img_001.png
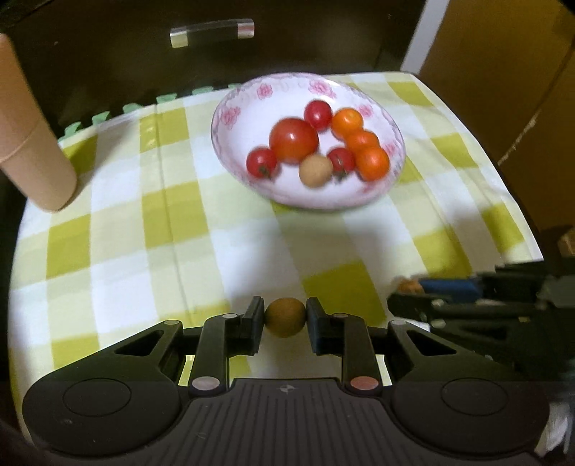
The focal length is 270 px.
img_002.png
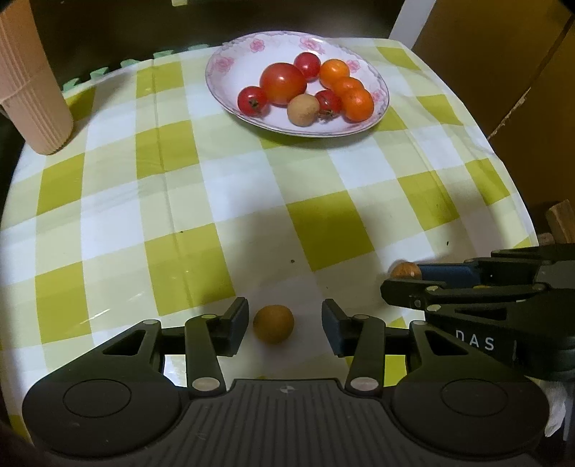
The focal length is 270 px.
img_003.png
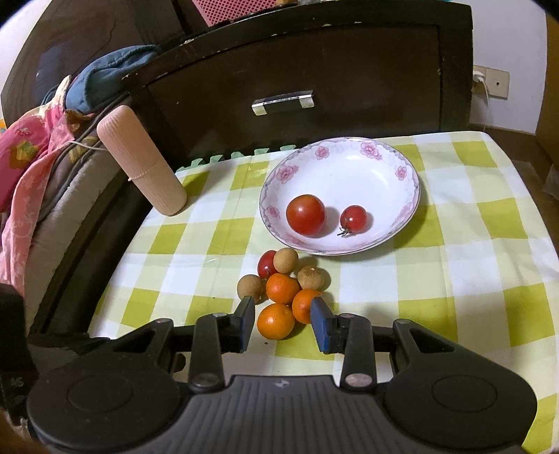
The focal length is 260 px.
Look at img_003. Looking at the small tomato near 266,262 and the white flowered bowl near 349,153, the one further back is the white flowered bowl.
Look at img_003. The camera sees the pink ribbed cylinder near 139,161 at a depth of 307 mm.
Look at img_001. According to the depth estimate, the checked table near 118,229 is 204 mm from the camera.
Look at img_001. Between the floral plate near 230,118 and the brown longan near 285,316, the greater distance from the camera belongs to the floral plate.
